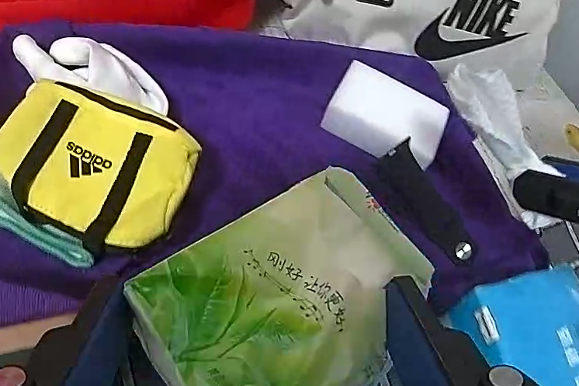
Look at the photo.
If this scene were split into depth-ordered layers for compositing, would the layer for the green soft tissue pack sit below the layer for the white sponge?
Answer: no
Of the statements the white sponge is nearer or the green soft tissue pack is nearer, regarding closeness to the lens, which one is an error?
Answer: the white sponge is nearer
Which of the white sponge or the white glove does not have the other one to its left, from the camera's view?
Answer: the white glove
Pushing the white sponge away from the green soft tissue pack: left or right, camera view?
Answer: right
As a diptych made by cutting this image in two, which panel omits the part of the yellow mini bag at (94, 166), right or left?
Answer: right
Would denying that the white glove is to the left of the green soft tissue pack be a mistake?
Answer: yes
